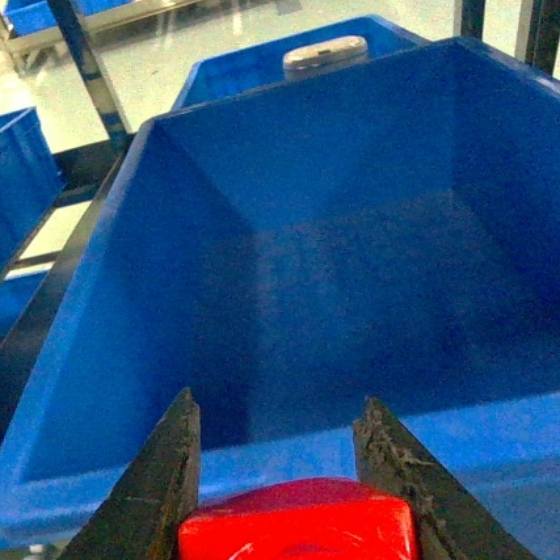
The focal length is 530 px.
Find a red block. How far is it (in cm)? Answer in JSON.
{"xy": [298, 542], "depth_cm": 6.8}
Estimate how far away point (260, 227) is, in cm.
66.3
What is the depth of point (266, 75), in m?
0.96
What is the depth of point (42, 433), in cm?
23.3
